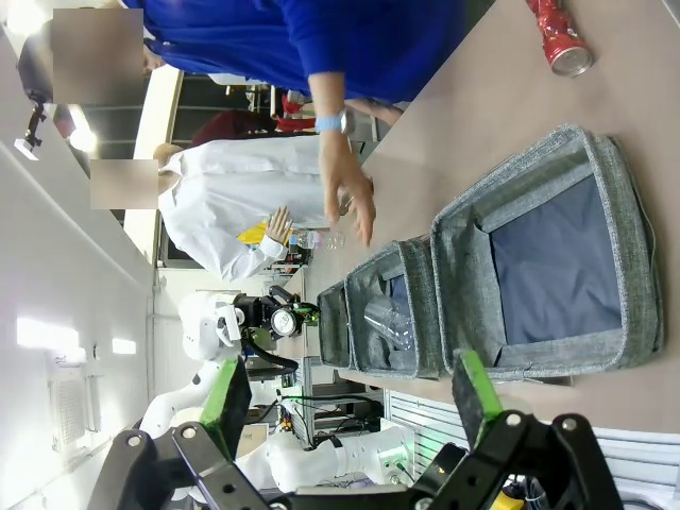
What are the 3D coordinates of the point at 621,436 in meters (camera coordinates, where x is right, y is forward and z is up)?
(0.391, 0.393, -0.241)

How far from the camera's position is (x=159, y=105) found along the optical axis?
502.3 centimetres

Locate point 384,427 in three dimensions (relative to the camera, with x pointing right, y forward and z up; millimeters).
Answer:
(142, 1164, -534)

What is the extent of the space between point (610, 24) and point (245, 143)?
121.0 centimetres

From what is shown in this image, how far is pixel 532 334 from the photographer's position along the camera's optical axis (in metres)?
0.423

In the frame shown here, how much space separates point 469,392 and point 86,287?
380.6 centimetres

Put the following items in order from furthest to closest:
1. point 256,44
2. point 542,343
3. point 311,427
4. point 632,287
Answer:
point 311,427, point 256,44, point 542,343, point 632,287

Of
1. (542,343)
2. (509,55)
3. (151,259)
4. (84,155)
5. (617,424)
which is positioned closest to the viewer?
(617,424)

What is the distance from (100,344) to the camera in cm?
325.8

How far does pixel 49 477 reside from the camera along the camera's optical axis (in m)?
1.712

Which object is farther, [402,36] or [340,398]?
[340,398]

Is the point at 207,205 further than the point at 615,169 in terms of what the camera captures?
Yes

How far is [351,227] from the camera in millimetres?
1126

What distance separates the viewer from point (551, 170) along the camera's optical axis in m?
0.359

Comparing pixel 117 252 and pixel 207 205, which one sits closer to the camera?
pixel 207 205

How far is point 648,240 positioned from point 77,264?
3694mm

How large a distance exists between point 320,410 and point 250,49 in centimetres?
254.3

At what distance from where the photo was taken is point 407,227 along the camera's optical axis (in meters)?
0.778

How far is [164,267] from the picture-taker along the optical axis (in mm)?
5649

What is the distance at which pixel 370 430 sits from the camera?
7.939ft

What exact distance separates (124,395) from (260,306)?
3.885 meters

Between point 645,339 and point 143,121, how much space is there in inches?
237.68

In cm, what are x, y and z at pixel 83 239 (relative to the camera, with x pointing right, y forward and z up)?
(-240.1, 302.5, 22.0)
